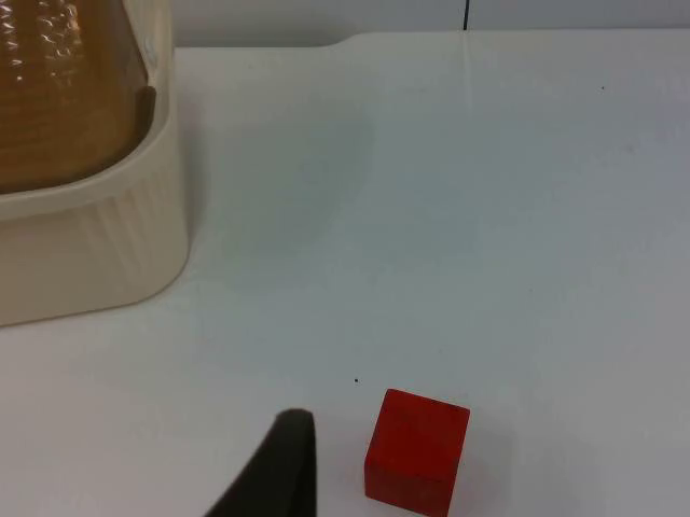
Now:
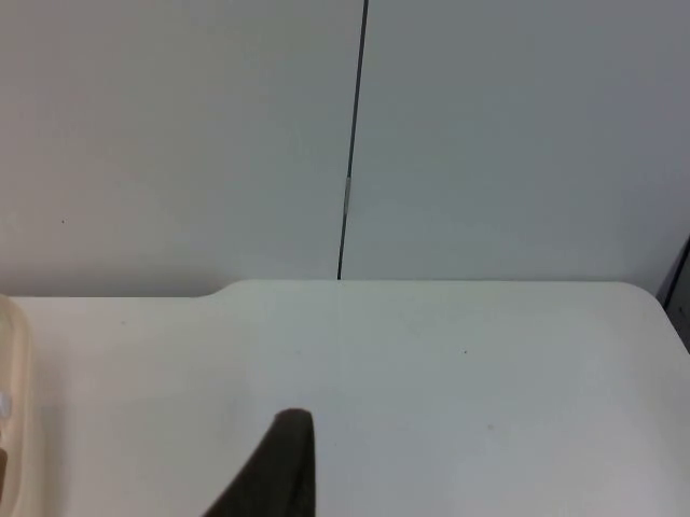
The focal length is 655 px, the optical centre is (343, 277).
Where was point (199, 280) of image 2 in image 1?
[321, 36]
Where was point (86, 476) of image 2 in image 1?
[224, 177]
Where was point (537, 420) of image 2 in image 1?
[680, 143]
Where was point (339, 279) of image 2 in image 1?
[464, 29]
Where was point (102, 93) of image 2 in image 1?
out of view
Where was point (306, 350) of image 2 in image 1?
[430, 88]
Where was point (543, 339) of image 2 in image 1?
out of view
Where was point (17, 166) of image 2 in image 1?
out of view
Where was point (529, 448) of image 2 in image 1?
[671, 164]
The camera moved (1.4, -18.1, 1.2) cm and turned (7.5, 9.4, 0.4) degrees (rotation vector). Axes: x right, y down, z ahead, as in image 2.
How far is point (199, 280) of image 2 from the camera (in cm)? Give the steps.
Match in image 1: (321, 36)
Lens distortion: small
Corrected for the turn = (321, 36) rotated by (-7.5, -9.4, -0.4) degrees = (213, 126)
Shift in y = 126 - 280 = -154 px
Pixels from centre = 126 - 277 = -151 px
Depth = (focal length * move down - pixels from centre * move ahead) / shift = (655 * (-18.1) - (-151) * 1.2) / (-154) = (-11855.5 - (-181.2)) / (-154) = -11674.3 / (-154) = 75.8 cm
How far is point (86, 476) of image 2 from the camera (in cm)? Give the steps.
Match in image 1: (224, 177)
Lens distortion: small
Corrected for the turn = (224, 177) rotated by (-7.5, -9.4, -0.4) degrees = (110, 262)
Shift in y = 262 - 476 = -214 px
Pixels from centre = 262 - 277 = -15 px
Depth = (focal length * move down - pixels from centre * move ahead) / shift = (655 * (-18.1) - (-15) * 1.2) / (-214) = (-11855.5 - (-18)) / (-214) = -11837.5 / (-214) = 55.3 cm
